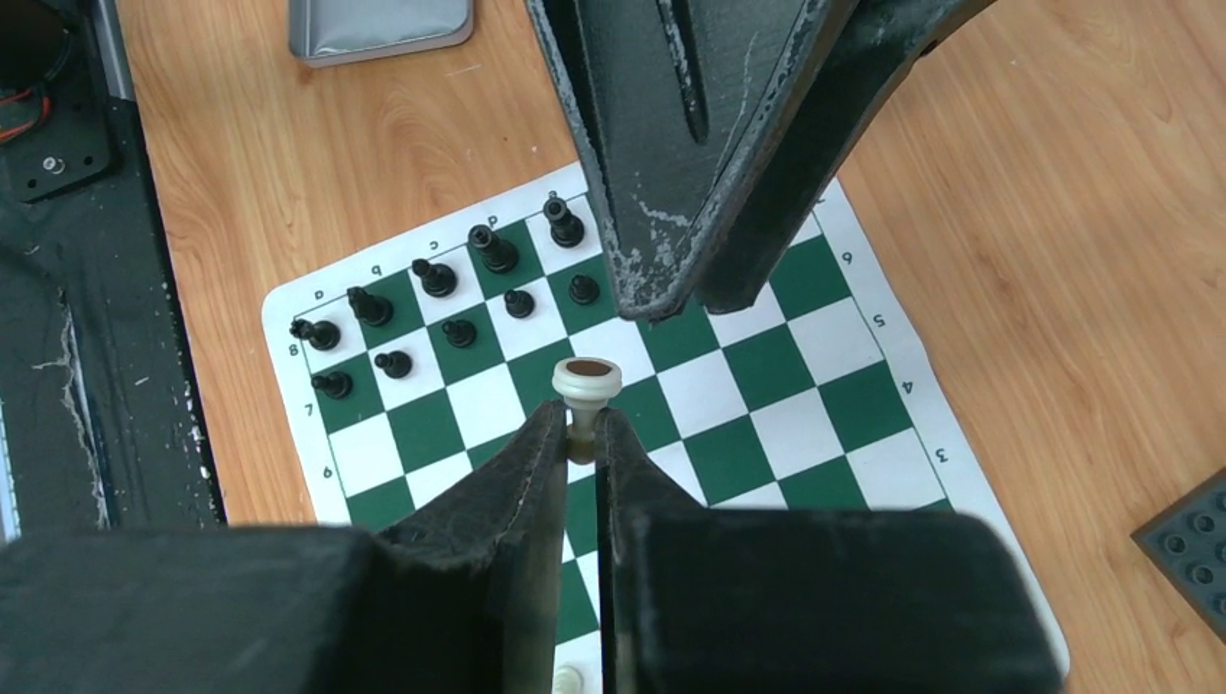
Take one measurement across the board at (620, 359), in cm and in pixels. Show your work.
Physical span ≈ 38.7 cm
Edges: (275, 290), (959, 428)
Span in the image = sqrt((959 - 275)^2 + (428 - 290)^2) = 698 px
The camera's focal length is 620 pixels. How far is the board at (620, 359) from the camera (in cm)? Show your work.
Distance = focal length * physical span / span in the image = 620 * 38.7 / 698 = 34.4 cm
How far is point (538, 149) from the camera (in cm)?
36.4
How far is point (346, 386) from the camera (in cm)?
34.8
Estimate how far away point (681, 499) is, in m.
0.088
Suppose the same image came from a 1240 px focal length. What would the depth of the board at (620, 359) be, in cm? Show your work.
Distance = focal length * physical span / span in the image = 1240 * 38.7 / 698 = 68.8 cm
